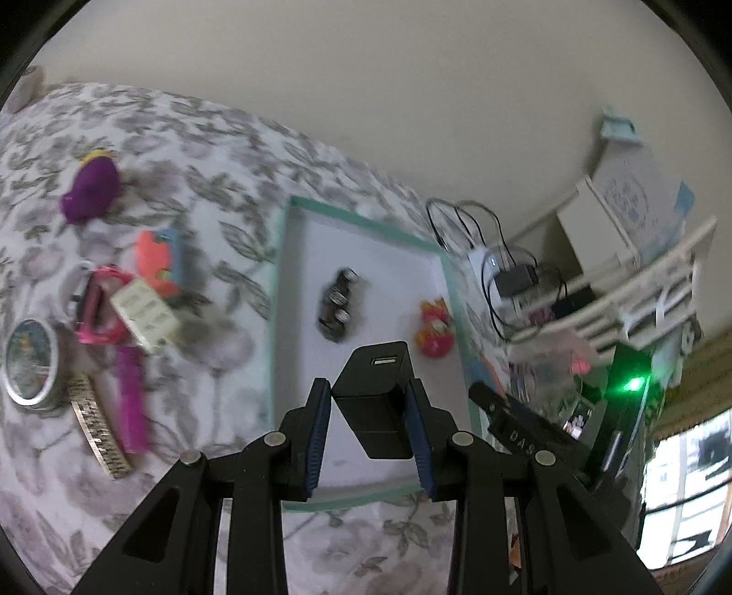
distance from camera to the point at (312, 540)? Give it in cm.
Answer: 17.5
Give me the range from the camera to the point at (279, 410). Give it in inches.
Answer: 8.3
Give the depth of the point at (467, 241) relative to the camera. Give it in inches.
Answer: 19.7
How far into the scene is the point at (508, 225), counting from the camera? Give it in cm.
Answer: 57.8
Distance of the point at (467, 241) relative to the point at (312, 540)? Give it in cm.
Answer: 51.9
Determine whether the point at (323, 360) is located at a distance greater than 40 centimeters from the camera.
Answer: No
